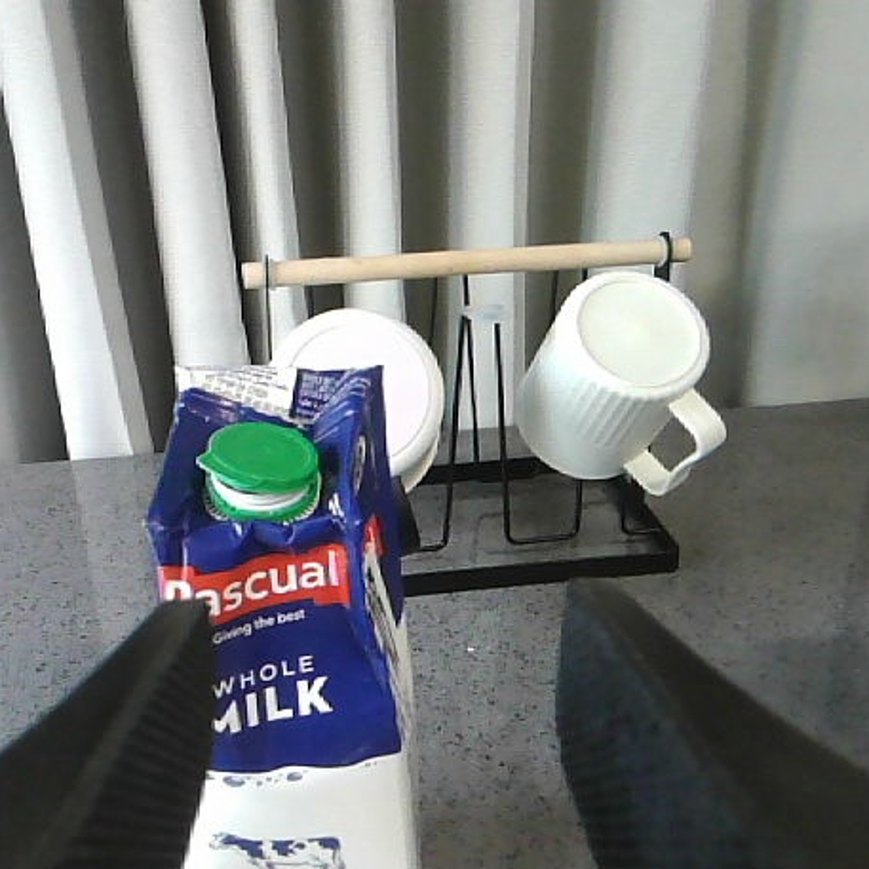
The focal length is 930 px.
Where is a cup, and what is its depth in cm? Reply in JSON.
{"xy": [620, 362], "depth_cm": 44.8}
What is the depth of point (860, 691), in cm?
43.7
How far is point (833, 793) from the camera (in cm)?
7.0
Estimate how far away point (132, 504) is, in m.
0.616
